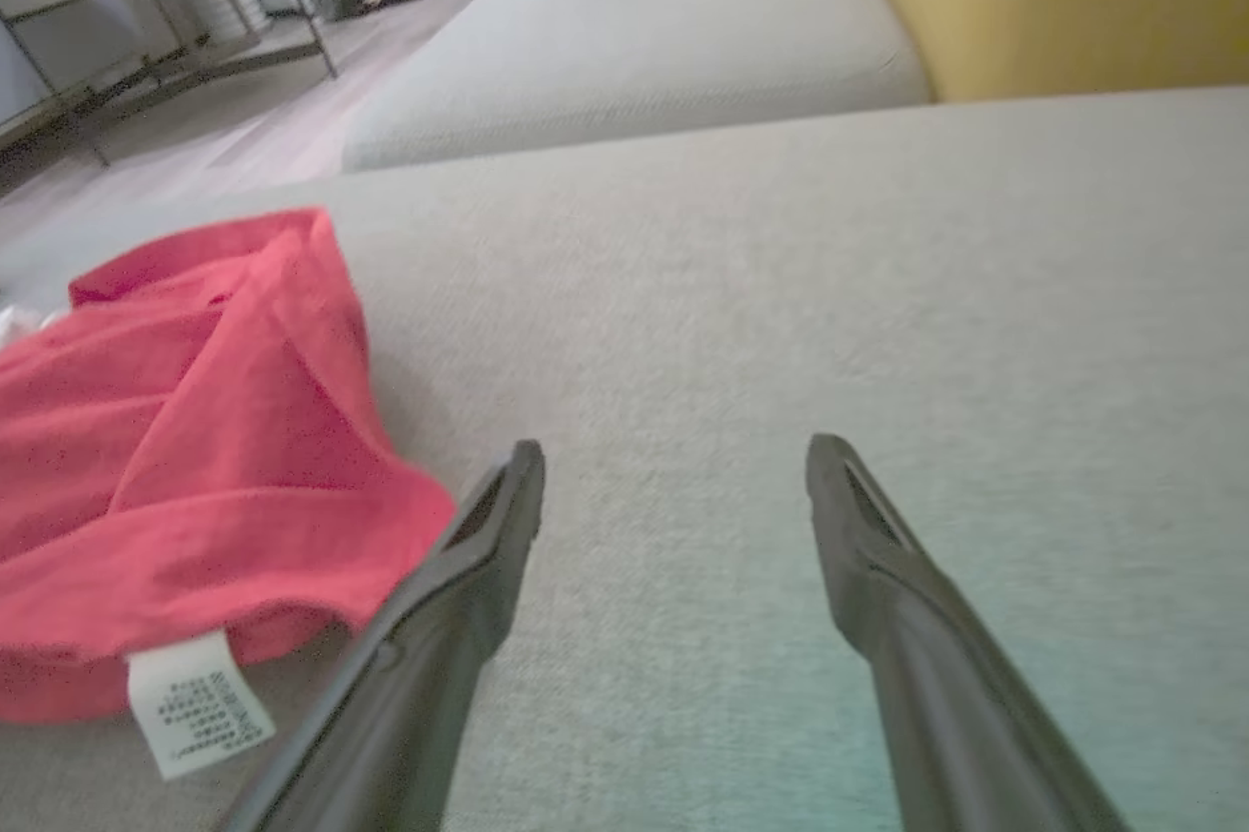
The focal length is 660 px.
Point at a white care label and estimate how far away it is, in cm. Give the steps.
Position in the image: (200, 714)
Edges: (140, 724), (241, 677)
Size in pixels = sqrt((241 - 140)^2 + (724 - 677)^2) = 111 px
Actual size: about 2.4 cm
Depth = focal length * actual size / size in pixels = 660 * 2.4 / 111 = 14.3 cm
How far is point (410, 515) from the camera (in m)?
0.187
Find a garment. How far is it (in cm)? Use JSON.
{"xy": [147, 490], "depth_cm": 17.0}
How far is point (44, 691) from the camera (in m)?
0.160
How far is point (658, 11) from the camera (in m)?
0.633
